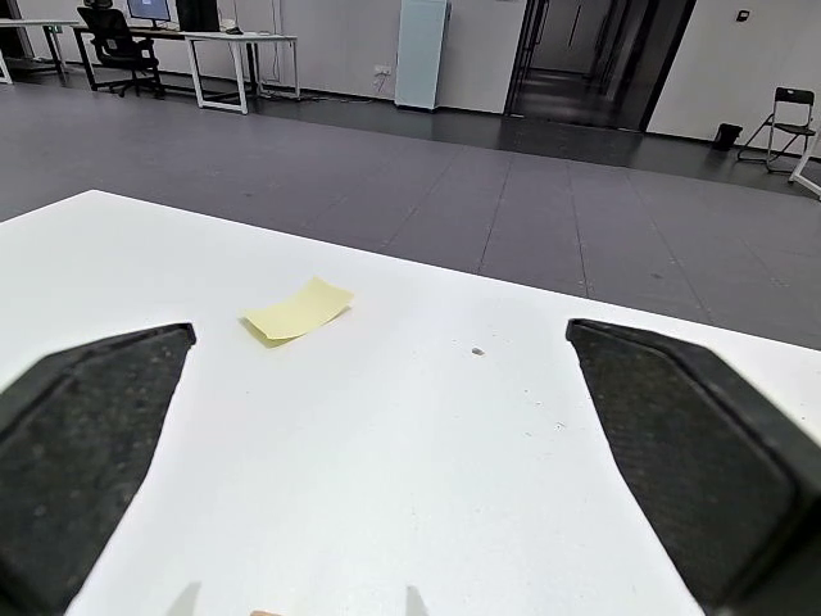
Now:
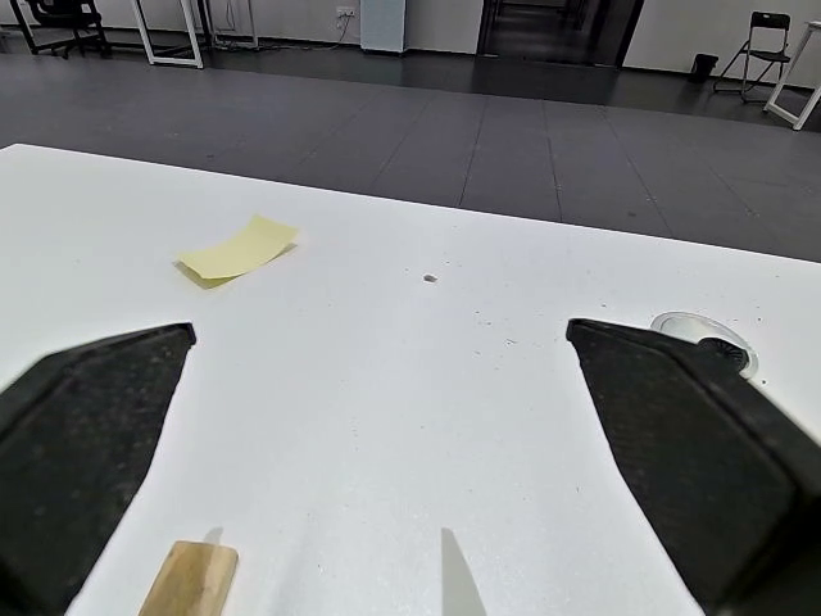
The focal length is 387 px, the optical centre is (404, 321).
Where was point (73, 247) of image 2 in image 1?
[146, 297]
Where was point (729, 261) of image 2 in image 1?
[771, 352]
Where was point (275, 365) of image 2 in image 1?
[335, 433]
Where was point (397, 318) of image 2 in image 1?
[448, 392]
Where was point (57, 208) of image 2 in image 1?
[129, 257]
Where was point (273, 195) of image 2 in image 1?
[328, 256]
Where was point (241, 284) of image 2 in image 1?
[302, 345]
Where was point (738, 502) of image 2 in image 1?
on the gripper
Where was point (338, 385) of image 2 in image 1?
[396, 460]
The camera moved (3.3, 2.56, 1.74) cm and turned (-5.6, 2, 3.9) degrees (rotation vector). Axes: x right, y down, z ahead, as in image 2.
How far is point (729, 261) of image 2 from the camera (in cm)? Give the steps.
Match in image 1: (771, 352)
Lens distortion: small
Without the rotation = (771, 352) rotated by (5.6, -2, -3.9) degrees = (746, 290)
Shift in y = 290 - 261 = 29 px
Pixels from centre = 290 - 321 = -31 px
Depth = (focal length * move down - pixels from centre * move ahead) / shift = (387 * 2.56 - (-31) * 1.74) / 29 = (990.72 - (-53.94)) / 29 = 1044.66 / 29 = 36.0 cm
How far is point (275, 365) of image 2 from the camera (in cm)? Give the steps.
Match in image 1: (335, 433)
Lens distortion: small
Without the rotation = (335, 433) rotated by (5.6, -2, -3.9) degrees = (329, 398)
Shift in x = 329 - 275 = 54 px
Pixels from centre = 329 - 404 = -75 px
Depth = (focal length * move right - pixels from centre * move ahead) / shift = (387 * 3.3 - (-75) * 1.74) / 54 = (1277.1 - (-130.5)) / 54 = 1407.6 / 54 = 26.1 cm
